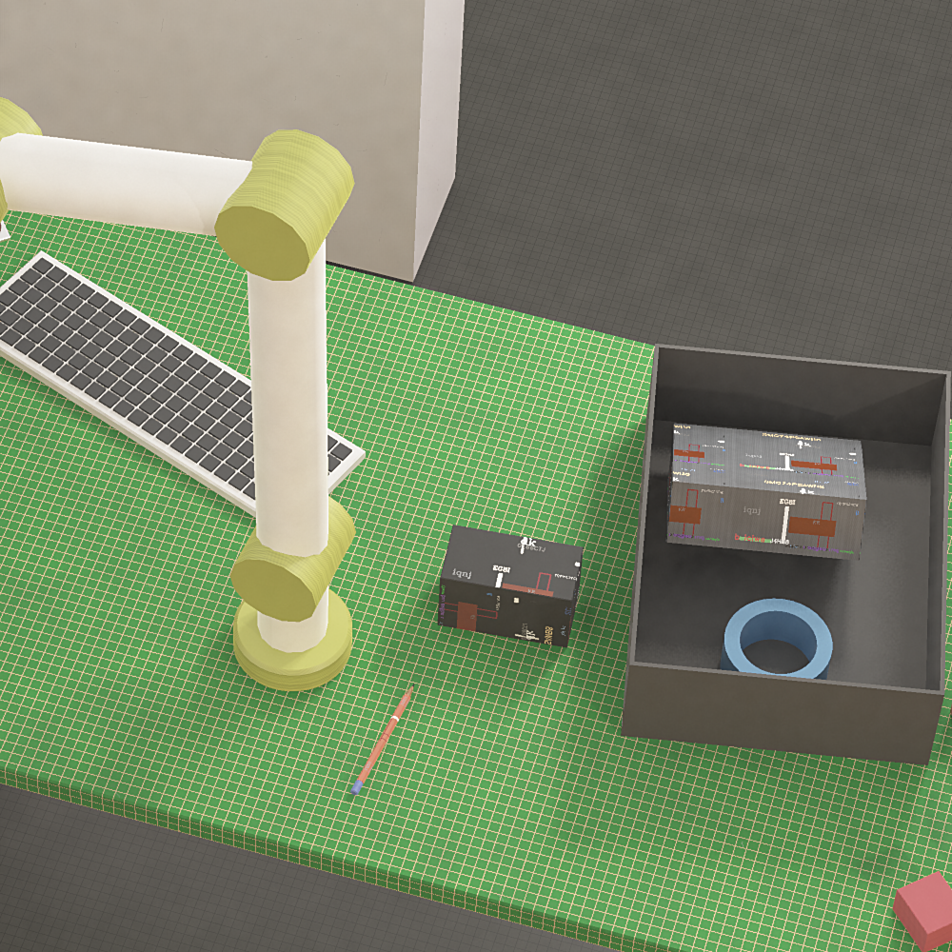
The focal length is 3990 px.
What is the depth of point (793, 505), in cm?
389.9
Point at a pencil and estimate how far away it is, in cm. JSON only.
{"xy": [382, 742], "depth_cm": 385.8}
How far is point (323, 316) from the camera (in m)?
3.525
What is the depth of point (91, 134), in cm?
534.7
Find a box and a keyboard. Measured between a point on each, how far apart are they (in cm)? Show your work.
Box: at (765, 491), depth ≈ 389.6 cm
Keyboard: at (140, 378), depth ≈ 411.2 cm
Gap in the image plane ≈ 64.0 cm
Depth gap = 411.2 - 389.6 = 21.6 cm
Total distance = √(gap in the image plane² + depth gap²) = √(64.0² + 21.6²) = 67.5 cm
